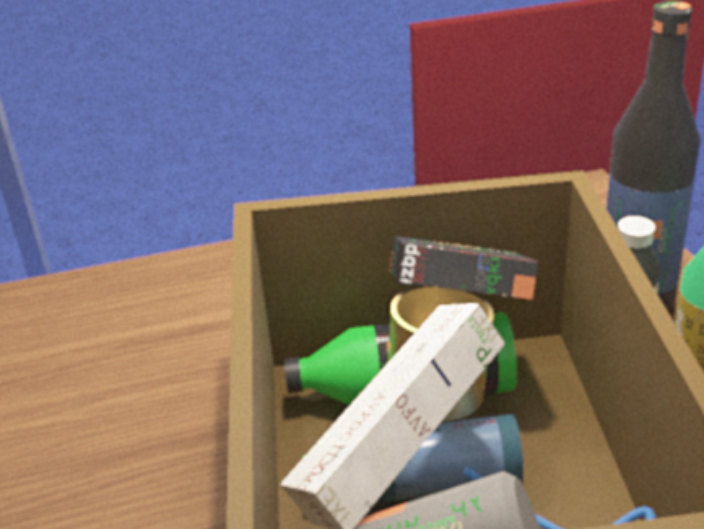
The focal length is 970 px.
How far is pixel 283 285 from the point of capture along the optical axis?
2.802 feet

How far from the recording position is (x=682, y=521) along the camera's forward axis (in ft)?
1.656

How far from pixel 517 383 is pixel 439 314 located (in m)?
0.209

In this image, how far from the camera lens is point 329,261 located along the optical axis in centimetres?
84.4

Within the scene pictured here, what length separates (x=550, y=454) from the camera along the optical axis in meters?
0.782

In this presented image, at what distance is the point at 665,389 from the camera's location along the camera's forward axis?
0.636 metres

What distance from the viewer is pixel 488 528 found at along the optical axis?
1.814ft

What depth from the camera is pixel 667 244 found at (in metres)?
0.864

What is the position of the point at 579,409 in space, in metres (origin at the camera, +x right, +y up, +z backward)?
(0.197, -0.125, -0.825)

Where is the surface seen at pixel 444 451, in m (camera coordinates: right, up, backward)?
(0.070, -0.141, -0.725)

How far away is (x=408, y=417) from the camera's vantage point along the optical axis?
2.040ft

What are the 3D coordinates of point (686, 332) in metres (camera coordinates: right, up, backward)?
(0.285, -0.058, -0.804)

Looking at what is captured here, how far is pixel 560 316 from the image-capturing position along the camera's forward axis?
0.900m
